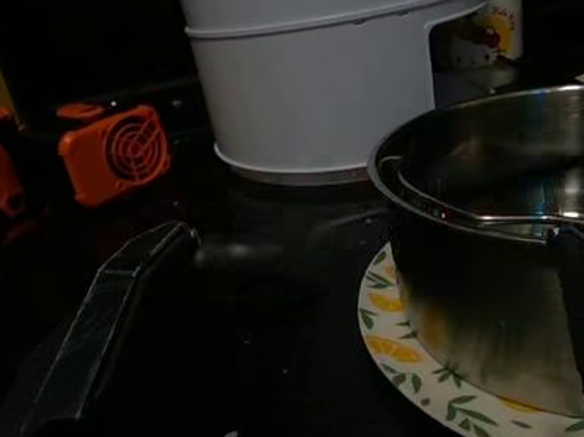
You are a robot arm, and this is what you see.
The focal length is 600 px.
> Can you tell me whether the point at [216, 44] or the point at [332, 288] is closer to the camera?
the point at [332, 288]
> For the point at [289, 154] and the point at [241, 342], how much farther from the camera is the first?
roughly 14.0 cm
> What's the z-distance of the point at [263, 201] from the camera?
roughly 40.5 cm
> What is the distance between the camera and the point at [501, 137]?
roughly 27.6 cm
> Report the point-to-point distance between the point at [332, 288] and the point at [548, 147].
roughly 12.2 cm
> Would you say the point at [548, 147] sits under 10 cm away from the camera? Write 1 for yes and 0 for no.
0
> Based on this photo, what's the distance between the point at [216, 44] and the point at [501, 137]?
roughly 21.1 cm
